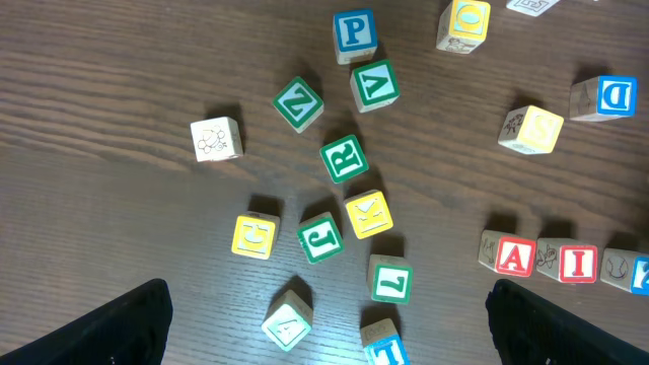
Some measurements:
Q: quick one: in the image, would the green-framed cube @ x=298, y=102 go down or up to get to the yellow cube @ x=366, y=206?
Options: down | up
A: down
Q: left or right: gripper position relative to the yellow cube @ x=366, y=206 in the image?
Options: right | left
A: left
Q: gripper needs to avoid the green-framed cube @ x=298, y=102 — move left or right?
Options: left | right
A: right
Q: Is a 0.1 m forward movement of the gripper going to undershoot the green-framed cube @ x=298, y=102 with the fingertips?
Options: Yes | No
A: Yes
